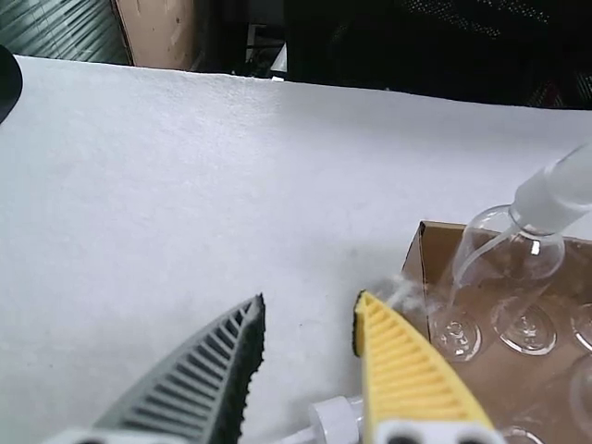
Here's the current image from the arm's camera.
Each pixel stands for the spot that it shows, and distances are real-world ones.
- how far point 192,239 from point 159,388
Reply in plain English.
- distance from point 192,239 to point 159,388 is roughly 0.211 metres
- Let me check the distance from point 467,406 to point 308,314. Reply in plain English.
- The 3D distance between point 467,406 and point 308,314 comes to 0.180 metres.
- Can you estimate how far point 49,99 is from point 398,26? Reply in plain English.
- Point 49,99 lies at a distance from point 398,26 of about 0.410 metres.
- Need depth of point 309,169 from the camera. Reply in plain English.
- From the lens, point 309,169 is about 0.346 metres away.
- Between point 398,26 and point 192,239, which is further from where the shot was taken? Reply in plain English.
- From the camera's viewpoint, the farther of point 192,239 and point 398,26 is point 398,26.
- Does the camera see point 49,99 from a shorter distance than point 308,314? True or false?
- False
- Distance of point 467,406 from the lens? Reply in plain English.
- Seen from the camera, point 467,406 lies at a depth of 0.083 metres.
